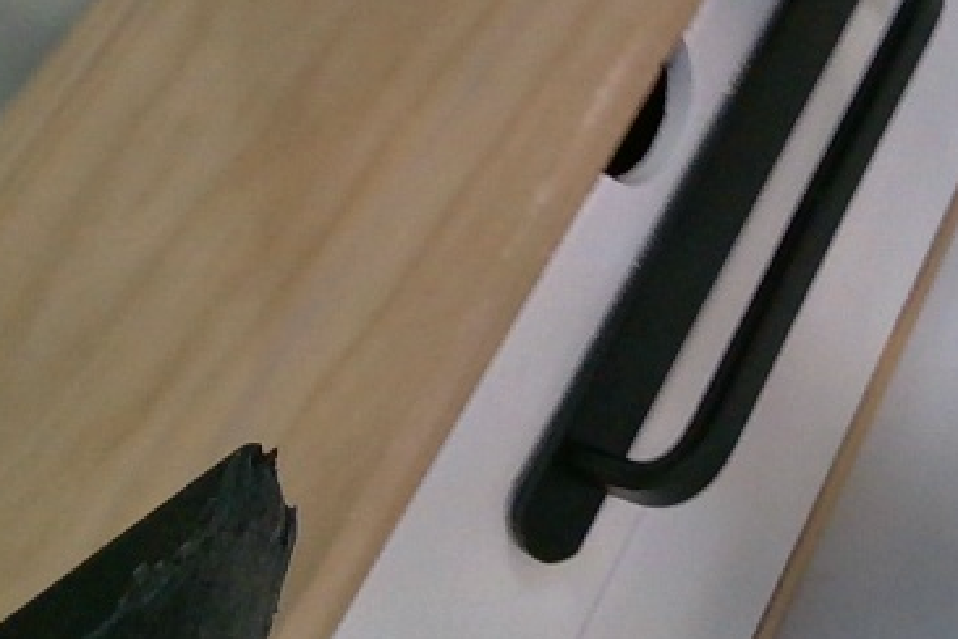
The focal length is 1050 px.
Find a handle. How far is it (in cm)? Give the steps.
Position in the image: (579, 467)
Edge pixels: (673, 201), (813, 277)
Apparent span = sqrt((813 - 673)^2 + (277 - 201)^2) = 159 px
True span: about 3.7 cm
Depth = focal length * true span / apparent span = 1050 * 3.7 / 159 = 24.4 cm
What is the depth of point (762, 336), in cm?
22.8
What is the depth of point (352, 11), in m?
0.296
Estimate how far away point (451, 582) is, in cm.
21.9
